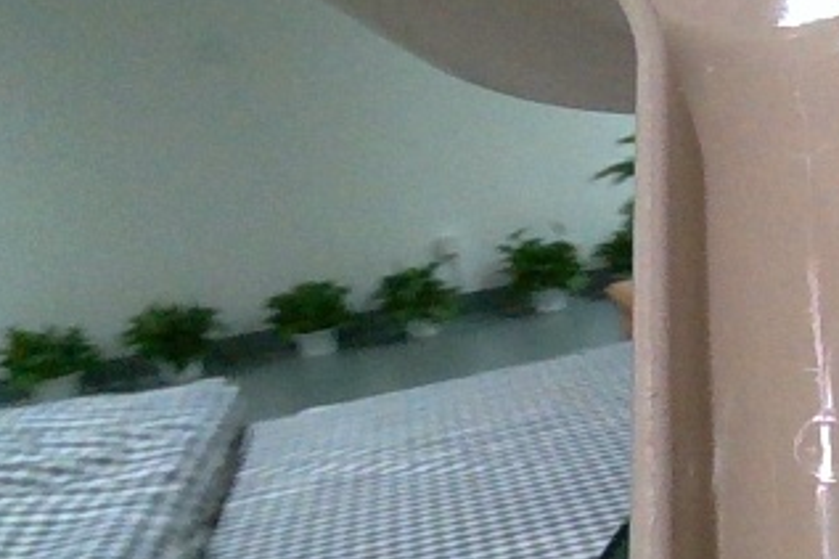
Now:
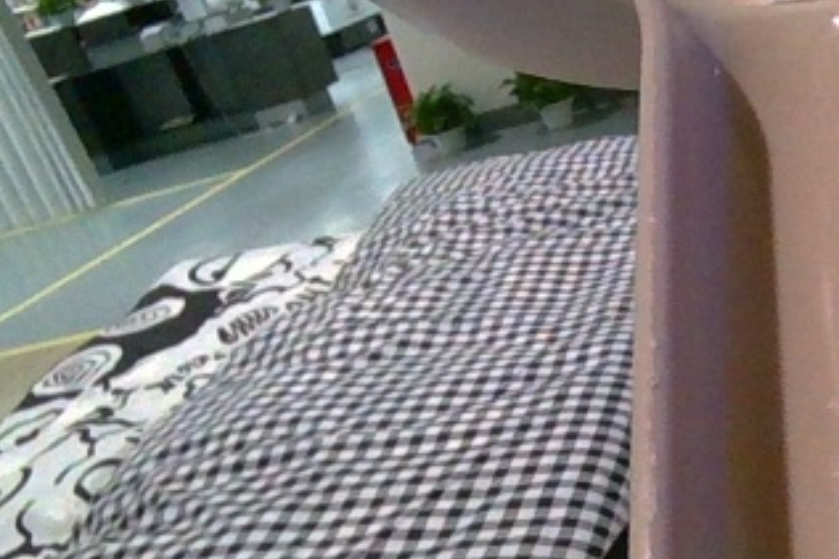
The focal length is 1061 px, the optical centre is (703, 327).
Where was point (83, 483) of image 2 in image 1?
out of view
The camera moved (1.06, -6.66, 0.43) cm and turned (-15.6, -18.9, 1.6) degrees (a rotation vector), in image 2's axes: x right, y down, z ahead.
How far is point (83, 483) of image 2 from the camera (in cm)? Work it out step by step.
Match in image 1: out of view, so can't triangulate
Depth by eye ≈ 104.2 cm
